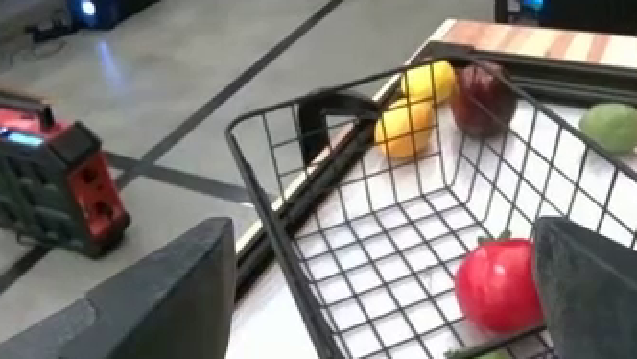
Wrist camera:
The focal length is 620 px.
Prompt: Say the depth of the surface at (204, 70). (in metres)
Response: around 2.880 m

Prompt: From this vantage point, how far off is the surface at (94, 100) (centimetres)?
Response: around 277.9 cm

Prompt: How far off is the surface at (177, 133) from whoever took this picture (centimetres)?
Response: around 243.9 cm

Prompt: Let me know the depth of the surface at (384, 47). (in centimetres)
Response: around 280.3 cm

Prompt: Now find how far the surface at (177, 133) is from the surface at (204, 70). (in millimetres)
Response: around 550 mm

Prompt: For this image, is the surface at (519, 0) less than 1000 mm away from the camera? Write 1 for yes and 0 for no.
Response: 0

